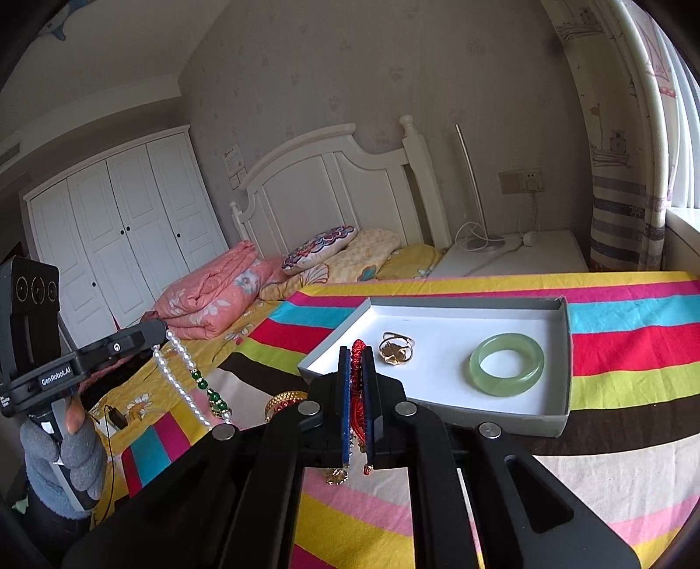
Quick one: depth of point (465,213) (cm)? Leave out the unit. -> 102.0
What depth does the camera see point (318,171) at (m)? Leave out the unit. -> 1.293
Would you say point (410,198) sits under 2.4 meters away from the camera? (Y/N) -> Y
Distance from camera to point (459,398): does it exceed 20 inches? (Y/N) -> N
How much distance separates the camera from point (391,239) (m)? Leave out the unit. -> 1.167
